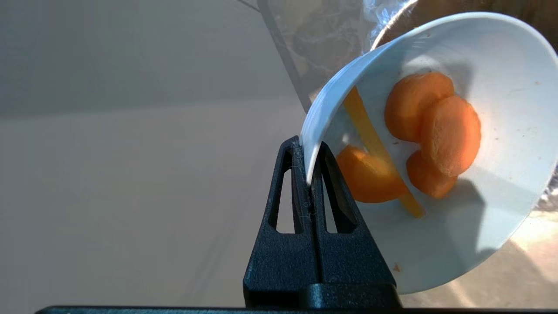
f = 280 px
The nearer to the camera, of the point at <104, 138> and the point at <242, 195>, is the point at <104, 138>.
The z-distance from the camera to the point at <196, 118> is 0.30 meters.
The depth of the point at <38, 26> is 0.20 meters.
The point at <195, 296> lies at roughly 0.22 meters from the camera.
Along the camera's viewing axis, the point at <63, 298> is 0.15 meters out.
